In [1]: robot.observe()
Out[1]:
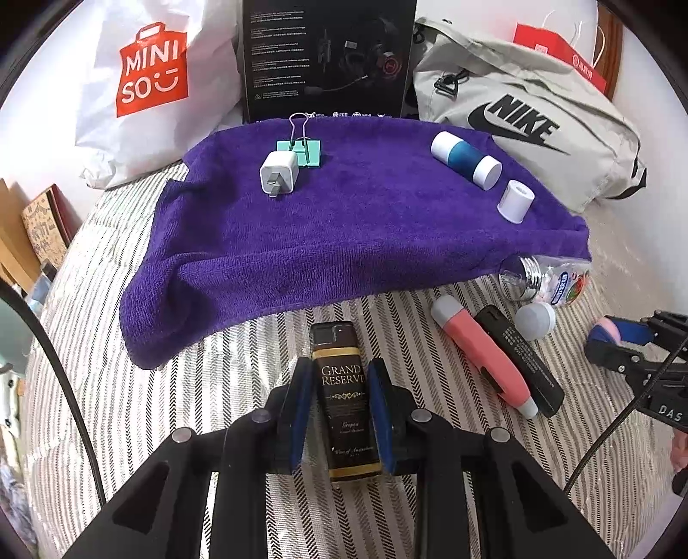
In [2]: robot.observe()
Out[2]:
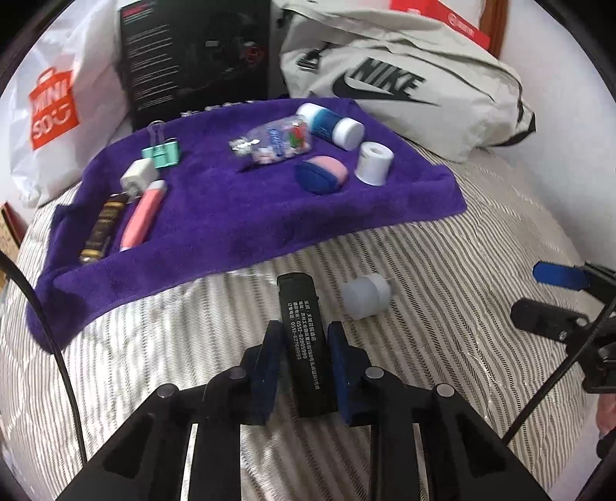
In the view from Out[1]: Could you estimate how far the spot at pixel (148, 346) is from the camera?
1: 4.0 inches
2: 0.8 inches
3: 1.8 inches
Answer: 1: 4.0 inches
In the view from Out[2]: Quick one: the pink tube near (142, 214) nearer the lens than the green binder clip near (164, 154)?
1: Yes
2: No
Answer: 1: Yes
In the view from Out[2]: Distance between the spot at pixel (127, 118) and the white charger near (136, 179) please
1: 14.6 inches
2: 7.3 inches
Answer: 2: 7.3 inches
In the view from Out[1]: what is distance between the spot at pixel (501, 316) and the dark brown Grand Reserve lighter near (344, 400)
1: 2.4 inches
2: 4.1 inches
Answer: 2: 4.1 inches
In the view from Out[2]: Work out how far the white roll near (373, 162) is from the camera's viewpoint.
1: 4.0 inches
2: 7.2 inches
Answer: 2: 7.2 inches
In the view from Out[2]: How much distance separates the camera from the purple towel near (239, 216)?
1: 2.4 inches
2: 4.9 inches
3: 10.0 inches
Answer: 2: 4.9 inches
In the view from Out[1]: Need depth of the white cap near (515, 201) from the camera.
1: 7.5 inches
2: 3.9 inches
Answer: 1: 7.5 inches
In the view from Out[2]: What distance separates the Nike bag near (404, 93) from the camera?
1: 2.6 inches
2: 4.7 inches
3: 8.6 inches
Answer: 3: 8.6 inches
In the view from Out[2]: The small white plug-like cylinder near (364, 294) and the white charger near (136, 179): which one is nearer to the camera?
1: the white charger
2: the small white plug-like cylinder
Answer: 2: the small white plug-like cylinder
